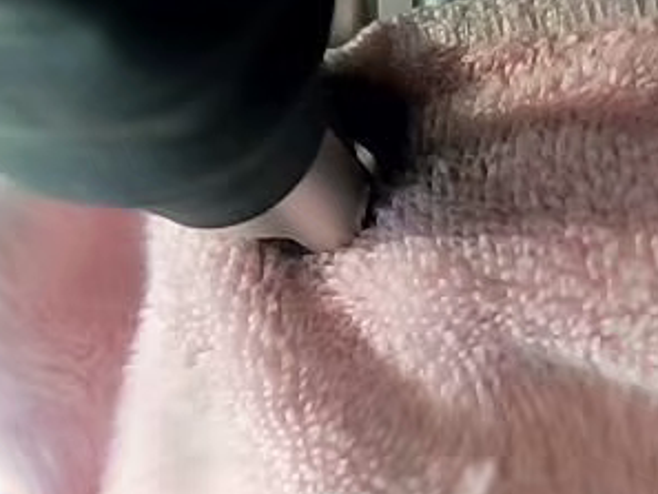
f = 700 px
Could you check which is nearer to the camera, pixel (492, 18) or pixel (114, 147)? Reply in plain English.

Pixel (492, 18) and pixel (114, 147) differ in depth, and the closer of them is pixel (114, 147).

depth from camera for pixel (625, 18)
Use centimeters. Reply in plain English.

Pixel (625, 18) appears at a camera distance of 10 centimeters.

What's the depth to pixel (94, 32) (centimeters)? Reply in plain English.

The distance between the lens and pixel (94, 32) is 5 centimeters.

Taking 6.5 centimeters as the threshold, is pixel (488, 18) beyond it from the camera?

Yes.

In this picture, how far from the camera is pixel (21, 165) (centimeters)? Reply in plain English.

In this image, the depth of pixel (21, 165) is roughly 7 centimeters.

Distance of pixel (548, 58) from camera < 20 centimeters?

Yes.

